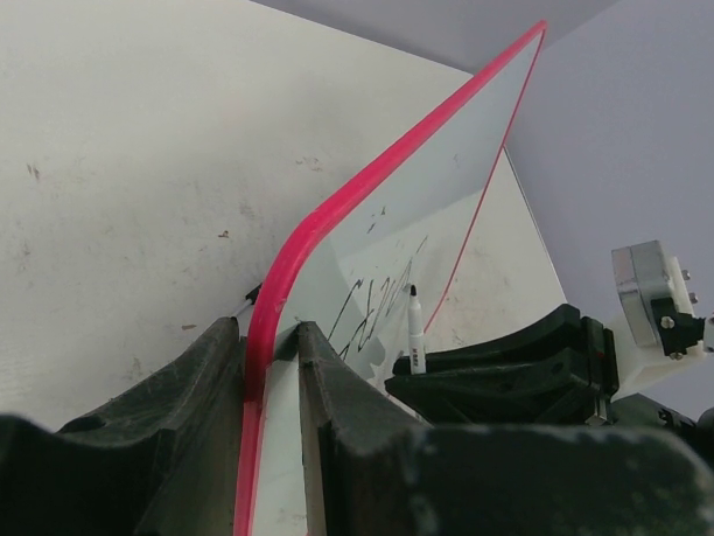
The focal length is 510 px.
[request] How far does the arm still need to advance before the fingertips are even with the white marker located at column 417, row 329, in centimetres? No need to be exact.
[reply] 10cm.
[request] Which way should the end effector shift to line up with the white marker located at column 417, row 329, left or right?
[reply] Easy: right.
